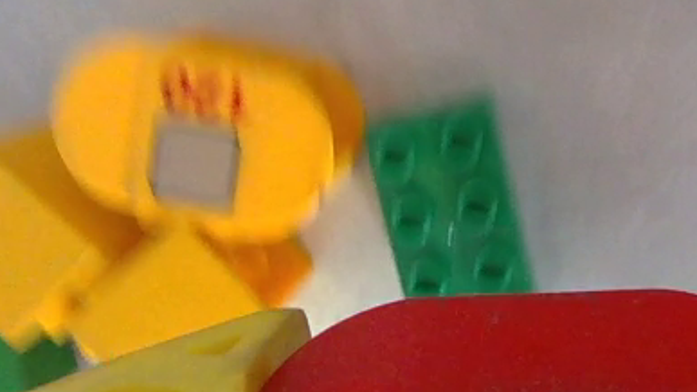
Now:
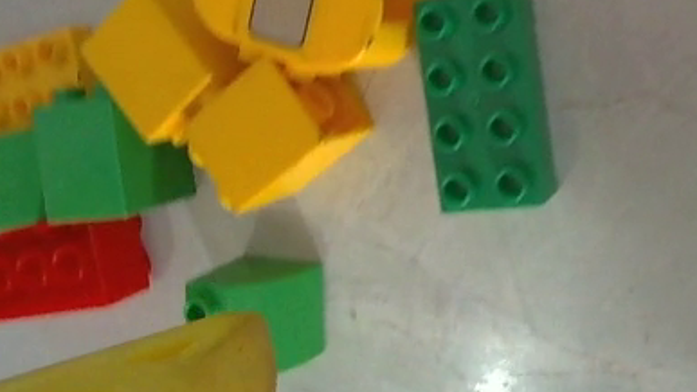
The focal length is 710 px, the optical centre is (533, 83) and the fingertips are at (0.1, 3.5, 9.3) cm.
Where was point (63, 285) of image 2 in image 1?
out of view
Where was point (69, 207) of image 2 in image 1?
out of view
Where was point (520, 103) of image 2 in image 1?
[507, 233]
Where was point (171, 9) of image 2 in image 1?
[28, 173]
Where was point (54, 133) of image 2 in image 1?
out of view
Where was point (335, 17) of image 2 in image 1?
[271, 165]
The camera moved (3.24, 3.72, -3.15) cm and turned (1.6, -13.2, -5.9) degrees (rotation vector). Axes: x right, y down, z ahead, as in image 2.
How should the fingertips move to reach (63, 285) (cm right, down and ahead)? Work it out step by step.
Same point in image 1: out of view, so can't triangulate
Estimated depth ≈ 23.9 cm
Right of the camera ≈ -16.0 cm
Down from the camera ≈ 6.9 cm
From the fingertips = (right, down, depth) − fingertips = (-16.0, 6.9, 23.9) − (0.1, 3.5, 9.3) = (-16.1, 3.4, 14.6) cm
If I closed now, would that point be between the fingertips? no
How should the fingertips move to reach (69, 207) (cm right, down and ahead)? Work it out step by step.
Same point in image 1: out of view, so can't triangulate
Estimated depth ≈ 22.4 cm
Right of the camera ≈ -14.8 cm
Down from the camera ≈ 4.0 cm
From the fingertips = (right, down, depth) − fingertips = (-14.8, 4.0, 22.4) − (0.1, 3.5, 9.3) = (-14.9, 0.5, 13.1) cm
If I closed now, would that point be between the fingertips? no
